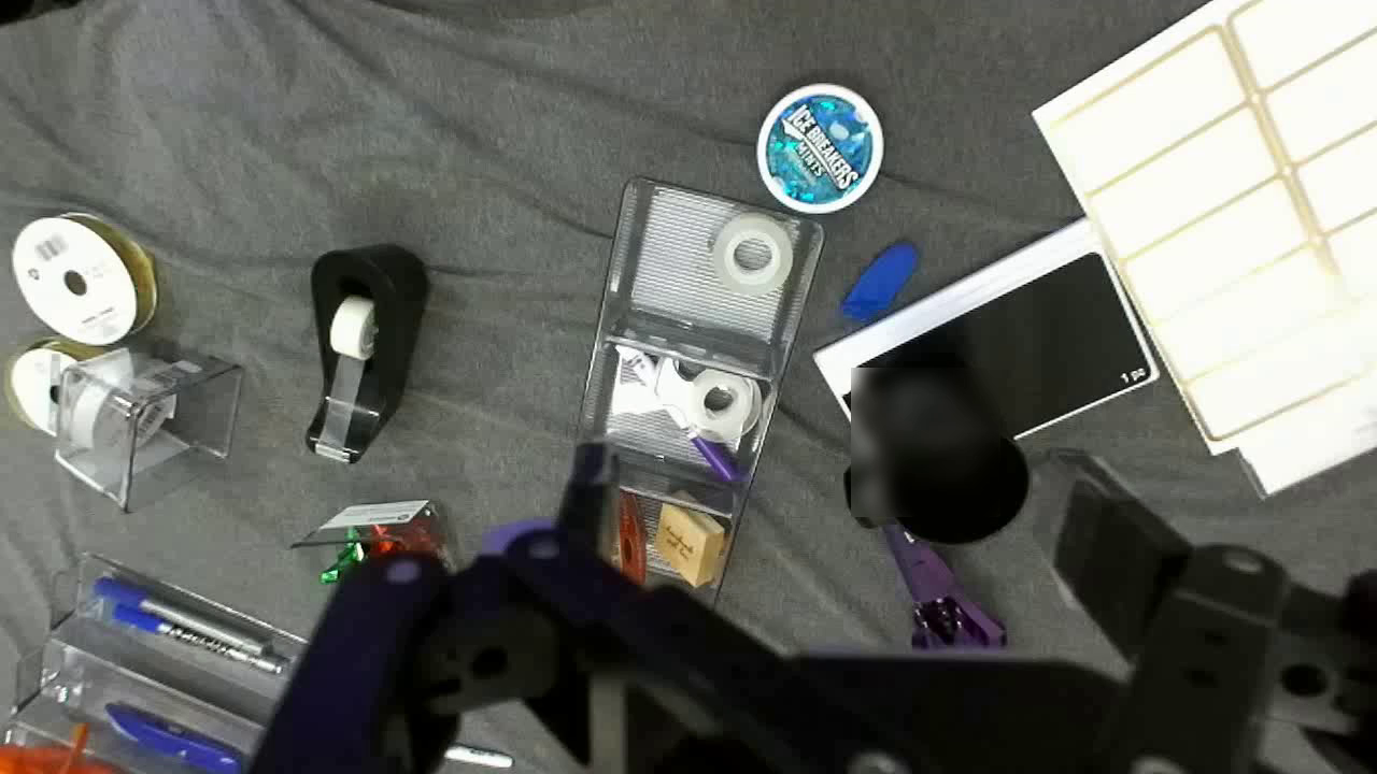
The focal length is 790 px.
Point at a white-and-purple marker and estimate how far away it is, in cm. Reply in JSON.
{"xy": [713, 457], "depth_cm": 59.7}
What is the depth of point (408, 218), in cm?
56.7
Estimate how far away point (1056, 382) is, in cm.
55.7
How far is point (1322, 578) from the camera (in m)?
0.59
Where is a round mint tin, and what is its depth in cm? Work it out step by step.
Location: (819, 147)
Endpoints: (807, 213), (831, 85)
Apparent size = √((831 - 807)² + (213 - 85)²) = 130 px
Real size ≈ 7.9 cm
Distance = focal length · real size / apparent size = 790 · 7.9 / 130 = 48.0 cm
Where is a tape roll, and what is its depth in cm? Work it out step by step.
Location: (723, 257)
Endpoints: (737, 293), (768, 216)
Apparent size = √((768 - 737)² + (293 - 216)²) = 83 px
Real size ≈ 5.6 cm
Distance = focal length · real size / apparent size = 790 · 5.6 / 83 = 53.3 cm
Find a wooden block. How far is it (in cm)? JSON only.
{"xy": [690, 543], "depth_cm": 59.4}
